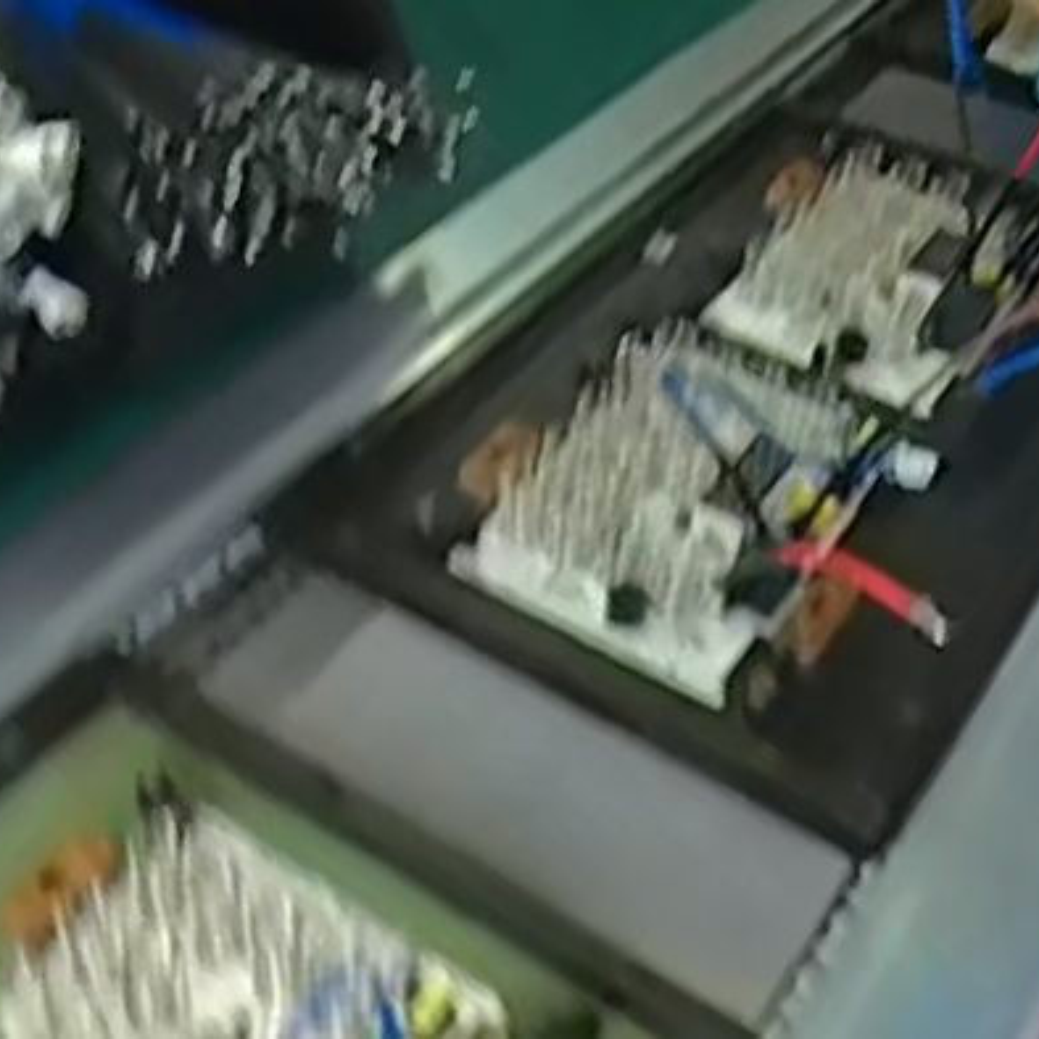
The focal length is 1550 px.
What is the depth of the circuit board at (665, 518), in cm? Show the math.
Opposite edges: (499, 463), (792, 616)
Actual size: about 10.6 cm
Size in pixels = sqrt((792 - 499)^2 + (616 - 463)^2) = 331 px
Depth = focal length * actual size / size in pixels = 1550 * 10.6 / 331 = 49.6 cm
